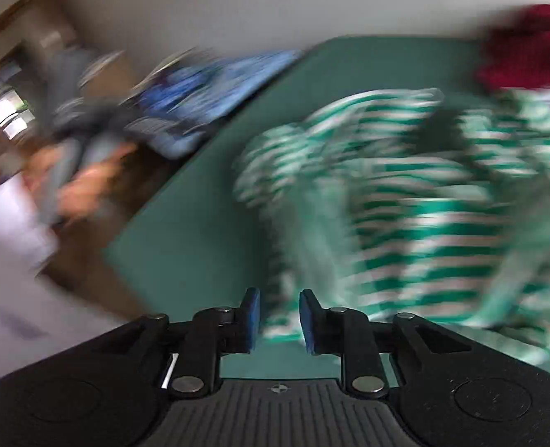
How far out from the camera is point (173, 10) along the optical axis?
0.727m

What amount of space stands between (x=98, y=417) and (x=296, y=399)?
0.126 ft

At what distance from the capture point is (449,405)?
4.5 cm

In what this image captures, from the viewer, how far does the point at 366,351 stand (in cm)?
6.9

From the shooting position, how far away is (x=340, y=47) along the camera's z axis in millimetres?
641

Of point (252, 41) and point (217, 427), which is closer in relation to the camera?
point (217, 427)

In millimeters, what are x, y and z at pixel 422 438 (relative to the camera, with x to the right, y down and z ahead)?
(25, 37, 39)

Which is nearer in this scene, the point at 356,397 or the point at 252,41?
the point at 356,397

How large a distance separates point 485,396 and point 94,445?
0.242ft

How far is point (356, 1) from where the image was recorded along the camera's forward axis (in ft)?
1.791

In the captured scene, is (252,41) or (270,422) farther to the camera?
(252,41)

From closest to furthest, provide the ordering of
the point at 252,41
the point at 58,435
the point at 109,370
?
1. the point at 58,435
2. the point at 109,370
3. the point at 252,41

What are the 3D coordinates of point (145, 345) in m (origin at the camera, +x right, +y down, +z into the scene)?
(-0.033, 0.031, 0.070)

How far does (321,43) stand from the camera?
0.677 metres

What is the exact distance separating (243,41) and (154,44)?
357 mm

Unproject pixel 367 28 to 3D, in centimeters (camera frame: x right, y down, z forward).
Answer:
(21.2, -45.1, 58.8)

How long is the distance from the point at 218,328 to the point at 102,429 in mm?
49

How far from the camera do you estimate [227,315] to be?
9.6cm

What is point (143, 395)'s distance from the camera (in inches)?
1.98

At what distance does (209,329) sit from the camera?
3.17 inches

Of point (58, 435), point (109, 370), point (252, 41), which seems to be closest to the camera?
point (58, 435)

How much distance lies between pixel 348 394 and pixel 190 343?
1.61 inches

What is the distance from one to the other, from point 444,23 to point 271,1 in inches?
16.21
